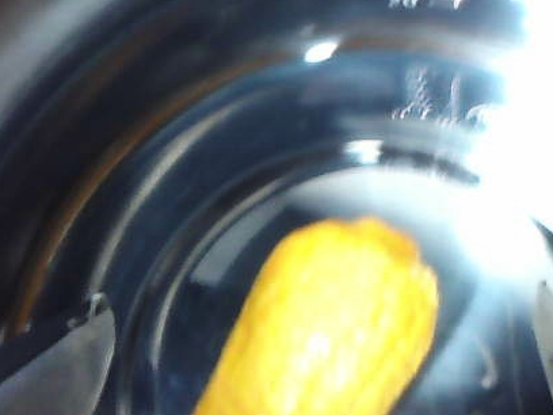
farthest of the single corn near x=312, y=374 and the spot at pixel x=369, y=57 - the spot at pixel x=369, y=57
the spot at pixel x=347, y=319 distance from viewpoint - 12 centimeters
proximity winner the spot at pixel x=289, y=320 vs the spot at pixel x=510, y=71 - the spot at pixel x=289, y=320
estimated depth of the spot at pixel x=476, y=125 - 17 centimeters
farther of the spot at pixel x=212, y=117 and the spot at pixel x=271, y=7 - the spot at pixel x=212, y=117
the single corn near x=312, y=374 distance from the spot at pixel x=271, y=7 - 9 centimeters
